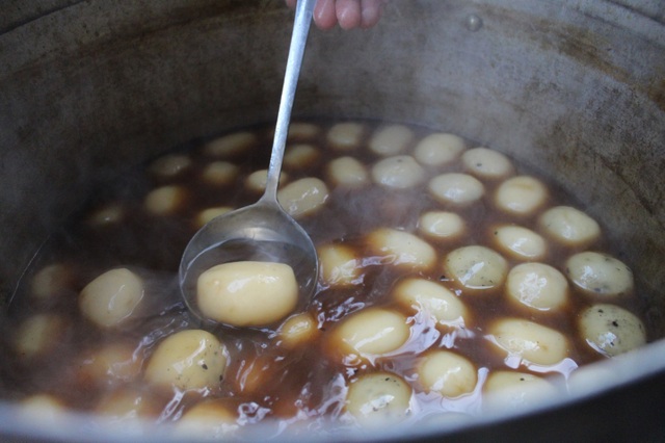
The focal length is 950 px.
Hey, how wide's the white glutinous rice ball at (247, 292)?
3.7 centimetres, roughly.
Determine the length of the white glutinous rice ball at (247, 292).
It comes to about 5.8 centimetres.
